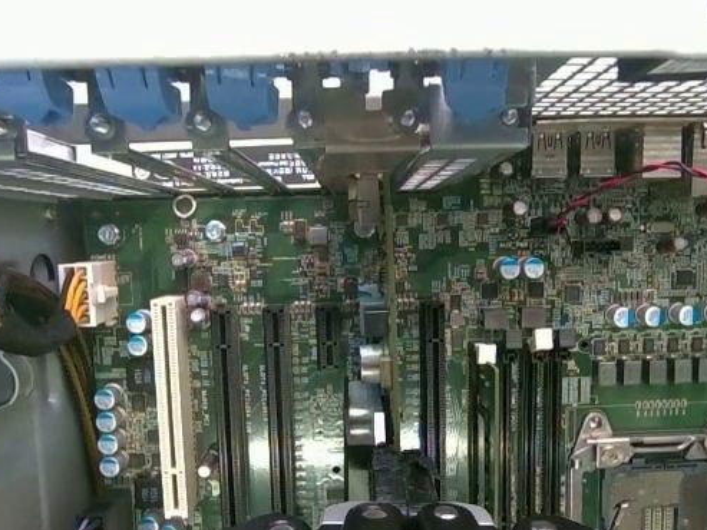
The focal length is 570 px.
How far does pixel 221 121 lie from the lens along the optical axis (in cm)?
11.3

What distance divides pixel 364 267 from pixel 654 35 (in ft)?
0.519

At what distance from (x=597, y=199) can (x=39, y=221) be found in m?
0.210

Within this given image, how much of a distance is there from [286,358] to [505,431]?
94 mm

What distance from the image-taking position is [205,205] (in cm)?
22.3

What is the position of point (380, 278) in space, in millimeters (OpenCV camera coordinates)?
(11, 5, 215)

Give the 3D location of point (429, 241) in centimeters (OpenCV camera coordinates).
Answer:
(3.0, -0.9, 22.4)

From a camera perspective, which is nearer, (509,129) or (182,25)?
(182,25)

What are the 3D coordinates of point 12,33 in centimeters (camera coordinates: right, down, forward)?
(-4.3, -2.9, 7.4)

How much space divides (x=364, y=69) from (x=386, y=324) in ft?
0.262

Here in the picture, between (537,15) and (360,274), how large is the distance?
6.20 inches

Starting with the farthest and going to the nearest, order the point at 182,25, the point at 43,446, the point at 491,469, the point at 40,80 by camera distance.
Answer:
the point at 491,469
the point at 43,446
the point at 40,80
the point at 182,25

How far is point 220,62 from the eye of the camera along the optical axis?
0.250ft

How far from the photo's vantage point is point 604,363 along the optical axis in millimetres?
222

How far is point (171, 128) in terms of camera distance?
4.54 inches

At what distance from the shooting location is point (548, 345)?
0.207 meters

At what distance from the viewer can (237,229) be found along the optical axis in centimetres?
22.4

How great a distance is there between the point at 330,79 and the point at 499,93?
0.107ft

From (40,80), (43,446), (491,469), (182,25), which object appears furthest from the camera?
(491,469)

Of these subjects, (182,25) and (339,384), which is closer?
(182,25)

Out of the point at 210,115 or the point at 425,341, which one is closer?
the point at 210,115

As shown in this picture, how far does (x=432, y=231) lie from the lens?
224 mm

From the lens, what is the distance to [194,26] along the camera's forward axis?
73 millimetres
